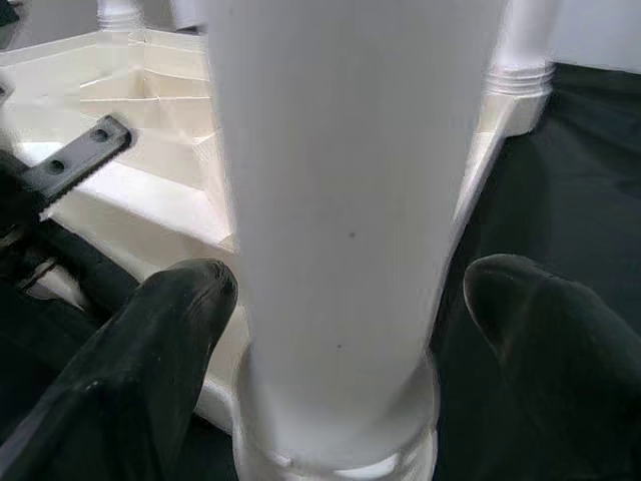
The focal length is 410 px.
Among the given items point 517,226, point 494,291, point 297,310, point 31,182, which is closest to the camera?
point 297,310

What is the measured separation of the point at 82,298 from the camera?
0.135 m

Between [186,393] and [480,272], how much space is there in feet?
0.225

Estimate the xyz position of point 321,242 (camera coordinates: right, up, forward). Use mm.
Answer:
(0, -1, 52)

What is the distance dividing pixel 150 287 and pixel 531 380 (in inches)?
2.77

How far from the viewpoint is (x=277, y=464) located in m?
0.083

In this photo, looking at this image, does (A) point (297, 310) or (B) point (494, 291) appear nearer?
(A) point (297, 310)

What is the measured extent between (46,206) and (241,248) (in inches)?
4.05

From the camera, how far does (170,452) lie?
0.209 feet

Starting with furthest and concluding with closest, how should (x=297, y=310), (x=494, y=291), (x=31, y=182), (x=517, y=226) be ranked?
(x=517, y=226)
(x=31, y=182)
(x=494, y=291)
(x=297, y=310)

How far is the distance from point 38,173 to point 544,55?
338mm

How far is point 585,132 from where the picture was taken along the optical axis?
1.216 ft

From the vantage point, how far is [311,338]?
6.3 centimetres

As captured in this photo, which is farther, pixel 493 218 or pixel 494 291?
pixel 493 218

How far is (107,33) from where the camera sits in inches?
15.53

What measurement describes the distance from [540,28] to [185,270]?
1.085ft

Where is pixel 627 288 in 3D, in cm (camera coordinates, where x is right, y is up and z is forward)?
(16.2, -2.7, 21.2)

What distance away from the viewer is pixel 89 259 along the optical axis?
13.4cm

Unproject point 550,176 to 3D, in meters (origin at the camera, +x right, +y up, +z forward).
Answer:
(0.175, 0.045, 0.306)

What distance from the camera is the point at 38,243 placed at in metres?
0.129

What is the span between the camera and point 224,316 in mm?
86

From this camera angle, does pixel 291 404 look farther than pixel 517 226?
No
